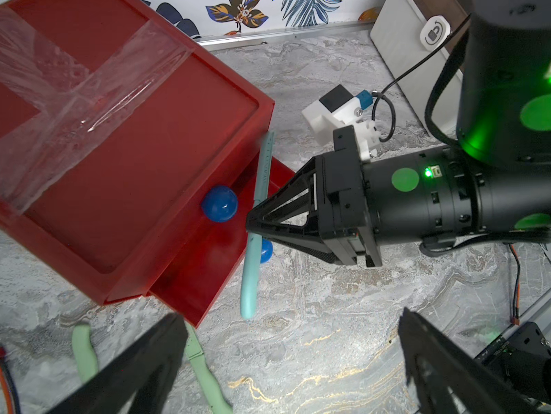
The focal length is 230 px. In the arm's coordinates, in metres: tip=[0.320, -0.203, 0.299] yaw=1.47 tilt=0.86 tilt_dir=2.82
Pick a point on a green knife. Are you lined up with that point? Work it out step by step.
Green knife: pixel (194, 354)
Where the gripper would land, going straight down: (249, 300)
Error right in the picture ≈ -0.070 m
Error up in the picture ≈ -0.063 m
Picture right, in the arm's axes = (cos(yaw), sin(yaw)) = (cos(1.47), sin(1.47)) = (0.101, 0.995)
Picture up, in the arm's axes = (-sin(yaw), cos(yaw)) = (-0.995, 0.101)
Move = error right * picture right + error up * picture up = -0.070 * (0.101, 0.995) + (-0.063) * (-0.995, 0.101) = (0.056, -0.076) m
Goal = tip + move = (0.320, -0.203) + (0.056, -0.076) = (0.376, -0.279) m
Length of the move = sqrt(0.056^2 + (-0.076)^2) = 0.094 m
Lined up (within 0.02 m)? 0.094 >= 0.02, so no
